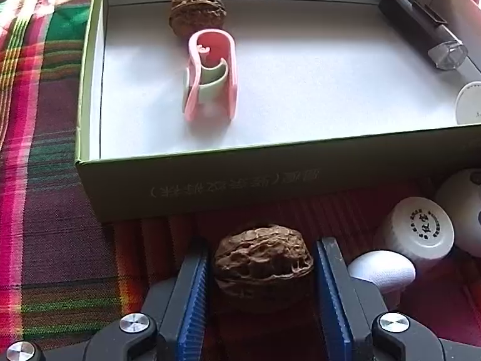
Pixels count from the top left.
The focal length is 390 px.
[request] A caption banner slides in from one edge of the photo. From which edge, top or bottom, must it come to cover the pink clip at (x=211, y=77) before the walnut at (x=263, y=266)?
[reply] top
[request] A robot ignoring depth compares the image sizes of the pink clip and the walnut. Would it underestimate or overestimate the true size of the walnut relative to the pink clip?
[reply] overestimate
[request] Applying a synthetic depth-of-field filter focused right near the lens, which would lose less detail, the walnut or the pink clip?
[reply] the walnut
